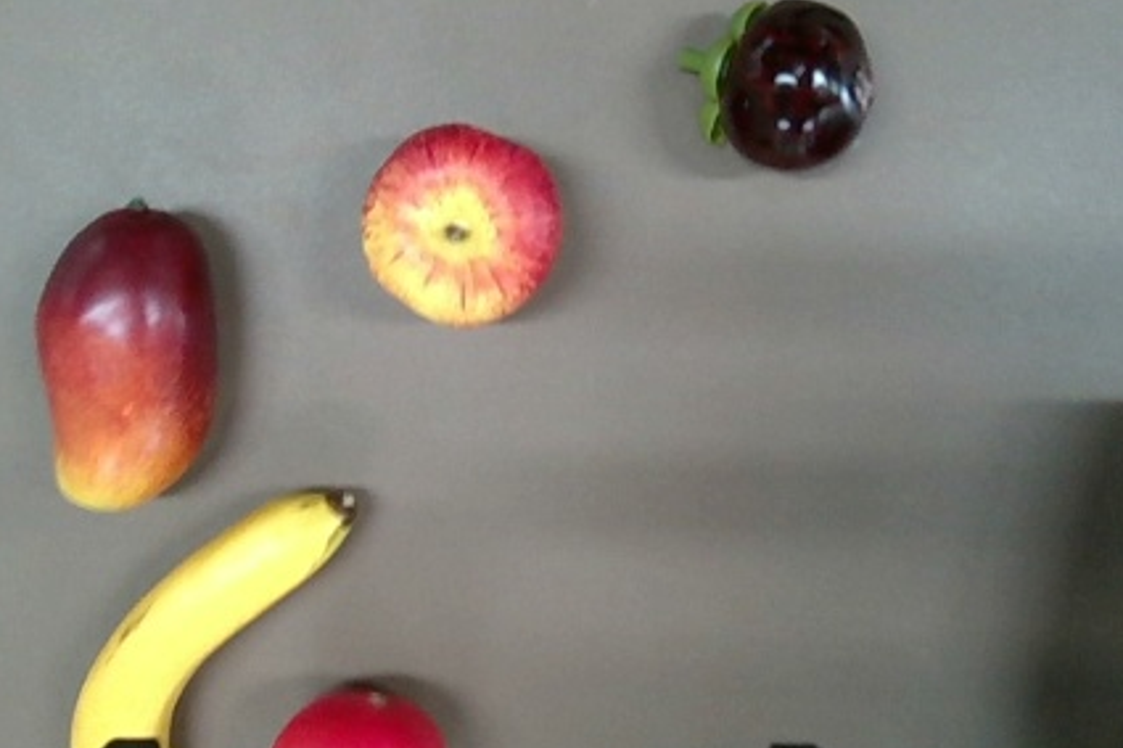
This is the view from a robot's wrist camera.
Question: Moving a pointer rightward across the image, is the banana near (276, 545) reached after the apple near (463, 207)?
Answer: no

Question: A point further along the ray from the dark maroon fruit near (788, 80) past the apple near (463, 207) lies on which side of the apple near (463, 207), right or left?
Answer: left

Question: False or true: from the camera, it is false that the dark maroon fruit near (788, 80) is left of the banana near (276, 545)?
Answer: true

